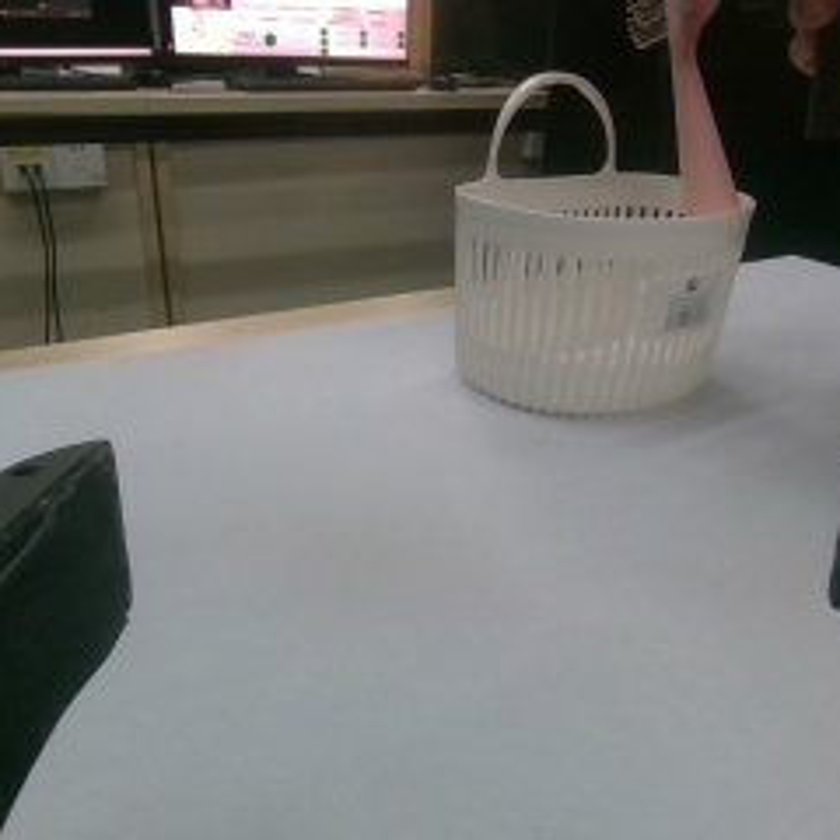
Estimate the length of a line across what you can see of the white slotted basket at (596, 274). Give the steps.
Actual span ≈ 14.2 cm
Edges: (457, 215), (729, 293)
Span in pixels = √((729 - 457)² + (293 - 215)²) = 283 px
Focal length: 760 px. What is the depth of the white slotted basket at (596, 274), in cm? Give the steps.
Depth = focal length × actual span / span in pixels = 760 × 14.2 / 283 = 38.1 cm
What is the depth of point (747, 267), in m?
0.645
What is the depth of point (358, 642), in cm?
24.1
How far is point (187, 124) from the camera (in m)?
1.401
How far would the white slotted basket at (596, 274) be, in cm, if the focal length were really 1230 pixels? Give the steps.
Depth = focal length × actual span / span in pixels = 1230 × 14.2 / 283 = 61.7 cm
